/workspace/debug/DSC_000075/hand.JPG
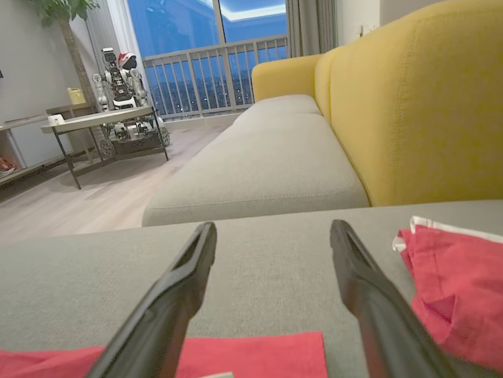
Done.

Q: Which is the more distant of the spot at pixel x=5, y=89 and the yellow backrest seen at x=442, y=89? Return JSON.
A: {"value": "spot at pixel x=5, y=89"}
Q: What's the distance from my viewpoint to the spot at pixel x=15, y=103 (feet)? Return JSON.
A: {"value_ft": 8.2}
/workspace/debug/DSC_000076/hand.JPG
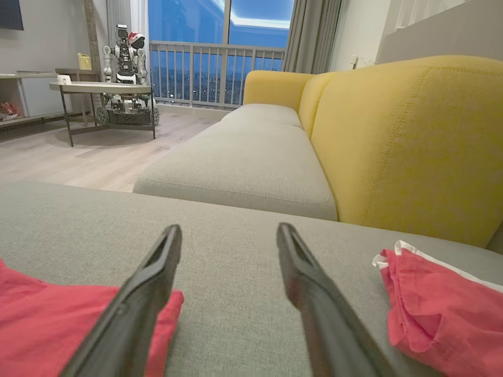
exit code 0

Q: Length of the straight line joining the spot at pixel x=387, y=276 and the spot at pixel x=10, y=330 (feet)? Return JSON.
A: {"value_ft": 1.2}
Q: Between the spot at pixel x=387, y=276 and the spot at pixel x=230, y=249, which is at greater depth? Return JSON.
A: {"value": "spot at pixel x=230, y=249"}
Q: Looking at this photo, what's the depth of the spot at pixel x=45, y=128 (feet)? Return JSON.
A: {"value_ft": 7.4}
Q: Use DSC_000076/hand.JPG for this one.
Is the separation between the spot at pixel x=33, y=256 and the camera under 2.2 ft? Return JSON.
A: {"value": true}
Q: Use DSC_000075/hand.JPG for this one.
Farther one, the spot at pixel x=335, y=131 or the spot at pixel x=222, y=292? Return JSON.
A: {"value": "spot at pixel x=335, y=131"}
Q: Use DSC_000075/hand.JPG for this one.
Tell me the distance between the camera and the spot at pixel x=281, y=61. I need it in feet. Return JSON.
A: {"value_ft": 8.0}
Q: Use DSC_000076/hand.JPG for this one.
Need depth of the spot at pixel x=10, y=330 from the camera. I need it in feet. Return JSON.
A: {"value_ft": 0.6}
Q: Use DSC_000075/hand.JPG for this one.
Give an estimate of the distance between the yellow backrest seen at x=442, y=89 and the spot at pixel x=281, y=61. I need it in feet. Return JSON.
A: {"value_ft": 7.2}
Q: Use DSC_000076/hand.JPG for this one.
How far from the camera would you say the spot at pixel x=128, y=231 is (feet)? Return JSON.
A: {"value_ft": 1.2}
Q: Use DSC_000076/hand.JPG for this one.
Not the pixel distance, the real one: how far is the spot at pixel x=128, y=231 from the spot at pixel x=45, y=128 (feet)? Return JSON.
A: {"value_ft": 8.8}
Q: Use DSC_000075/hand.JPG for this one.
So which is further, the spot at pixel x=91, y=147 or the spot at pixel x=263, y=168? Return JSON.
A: {"value": "spot at pixel x=91, y=147"}
